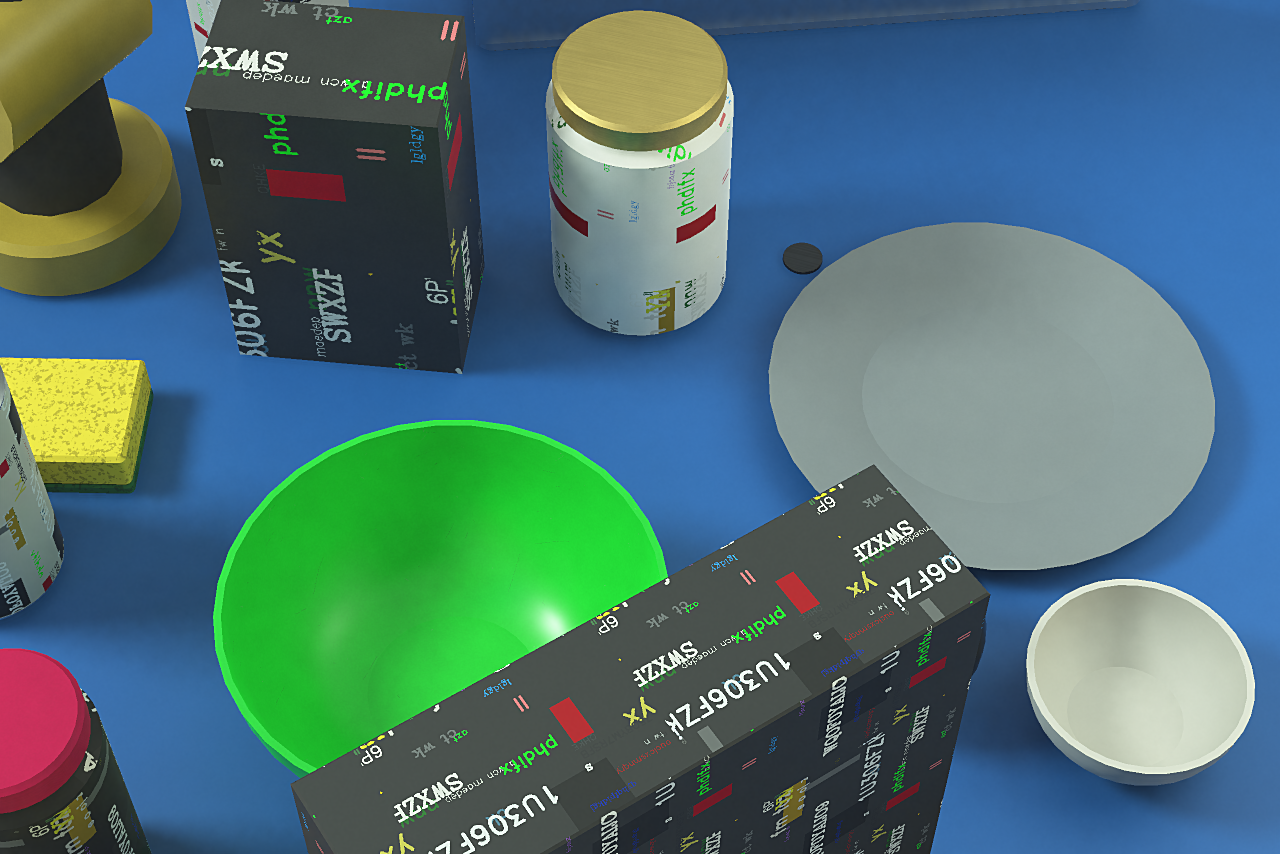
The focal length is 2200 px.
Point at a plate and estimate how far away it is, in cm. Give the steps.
Location: (996, 390)
Opposite edges: (800, 293), (1191, 488)
Span in the image = √((1191 − 800)² + (488 − 293)²) = 437 px
Actual span ≈ 20.1 cm
Depth = focal length × actual span ÷ span in the image = 2200 × 20.1 ÷ 437 = 101.2 cm
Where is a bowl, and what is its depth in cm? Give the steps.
Location: (415, 577)
Opposite edges: (220, 665), (592, 461)
Span in the image = √((592 − 220)² + (665 − 461)²) = 424 px
Actual span ≈ 17.1 cm
Depth = focal length × actual span ÷ span in the image = 2200 × 17.1 ÷ 424 = 88.7 cm
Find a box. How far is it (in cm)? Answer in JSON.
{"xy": [341, 181], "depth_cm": 92.9}
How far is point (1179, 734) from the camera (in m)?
0.90
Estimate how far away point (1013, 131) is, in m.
1.12
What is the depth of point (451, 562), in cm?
94.4
